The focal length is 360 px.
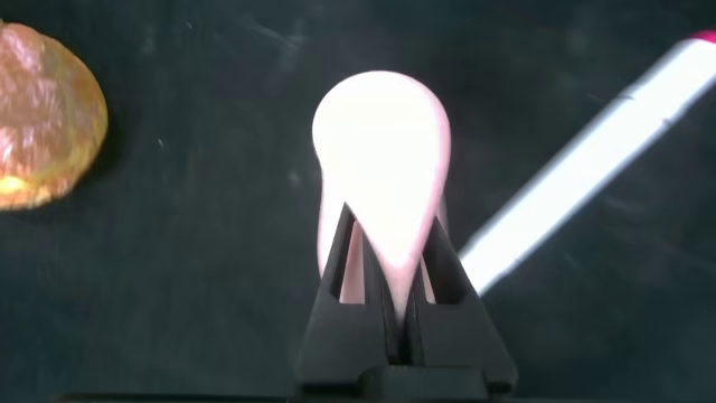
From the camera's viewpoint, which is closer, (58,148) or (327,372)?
(327,372)

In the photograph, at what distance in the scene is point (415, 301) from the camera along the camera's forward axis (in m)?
0.081

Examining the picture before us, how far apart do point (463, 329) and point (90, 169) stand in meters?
0.183

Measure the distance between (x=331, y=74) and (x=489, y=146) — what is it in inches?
3.03

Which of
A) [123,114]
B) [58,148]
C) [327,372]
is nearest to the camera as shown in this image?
[327,372]

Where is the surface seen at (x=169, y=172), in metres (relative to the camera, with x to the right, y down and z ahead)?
(-0.088, -0.015, 0.171)

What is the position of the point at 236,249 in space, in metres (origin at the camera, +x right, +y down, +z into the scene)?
(-0.058, 0.021, 0.178)

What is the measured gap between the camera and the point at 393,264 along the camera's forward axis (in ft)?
0.287

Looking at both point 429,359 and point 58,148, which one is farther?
point 58,148

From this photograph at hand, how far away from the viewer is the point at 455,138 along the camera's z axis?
163 millimetres

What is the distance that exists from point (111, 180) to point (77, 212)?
0.025 metres

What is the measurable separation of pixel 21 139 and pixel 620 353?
28.0 cm

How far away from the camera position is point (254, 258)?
178 mm

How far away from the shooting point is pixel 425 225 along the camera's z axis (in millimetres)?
90

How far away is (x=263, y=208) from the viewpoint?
17.3cm

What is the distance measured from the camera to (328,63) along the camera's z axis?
0.158 m

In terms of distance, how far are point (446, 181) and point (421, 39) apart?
6.3cm

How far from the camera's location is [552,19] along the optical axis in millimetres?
151

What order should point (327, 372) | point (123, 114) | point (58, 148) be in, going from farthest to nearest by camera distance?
point (123, 114) > point (58, 148) > point (327, 372)

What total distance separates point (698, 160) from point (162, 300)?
0.263m

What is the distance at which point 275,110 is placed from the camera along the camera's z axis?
0.536 ft

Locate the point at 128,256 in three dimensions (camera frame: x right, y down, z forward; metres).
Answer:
(-0.114, 0.026, 0.181)

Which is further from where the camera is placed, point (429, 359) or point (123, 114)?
point (123, 114)
